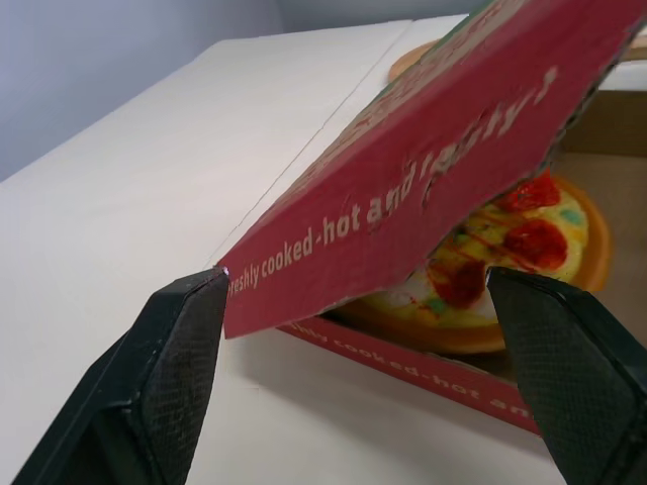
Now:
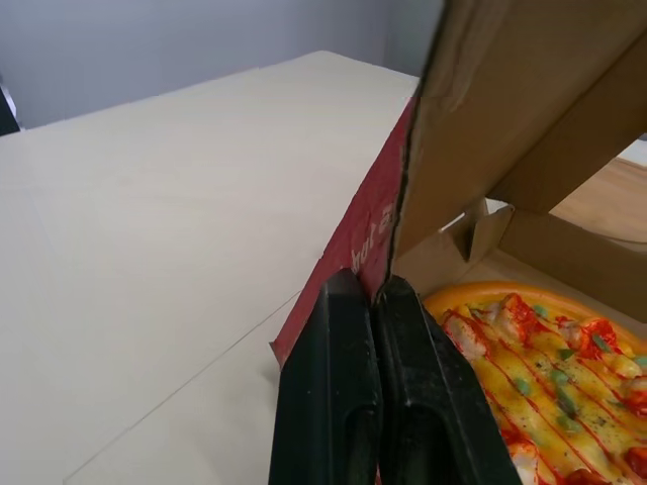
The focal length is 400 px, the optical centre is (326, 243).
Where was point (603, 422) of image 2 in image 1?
[484, 229]
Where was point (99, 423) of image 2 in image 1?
hidden
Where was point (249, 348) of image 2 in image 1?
hidden
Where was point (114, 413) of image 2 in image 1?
hidden
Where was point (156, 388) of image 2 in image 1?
hidden
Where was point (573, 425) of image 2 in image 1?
[461, 239]
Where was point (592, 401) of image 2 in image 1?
[476, 217]
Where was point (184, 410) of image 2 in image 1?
hidden
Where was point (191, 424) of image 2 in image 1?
hidden
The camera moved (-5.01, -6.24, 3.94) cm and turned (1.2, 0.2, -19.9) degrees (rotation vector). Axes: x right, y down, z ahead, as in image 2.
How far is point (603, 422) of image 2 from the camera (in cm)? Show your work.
Same point in image 1: (484, 229)
Lens distortion: small
With the camera's turn undone = (484, 229) rotated by (-1.2, -0.2, 19.9) degrees = (476, 292)
Shift in y = 292 - 422 = -130 px
Pixels from centre = 292 - 243 = 49 px
Depth = (focal length × move down - pixels from centre × move ahead) / shift = (400 × (-6.24) - 49 × 3.94) / (-130) = (-2496 - 193.06) / (-130) = -2689.06 / (-130) = 20.7 cm
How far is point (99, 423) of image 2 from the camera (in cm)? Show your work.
Same point in image 1: hidden, so can't triangulate
Estimated depth ≈ 20.3 cm
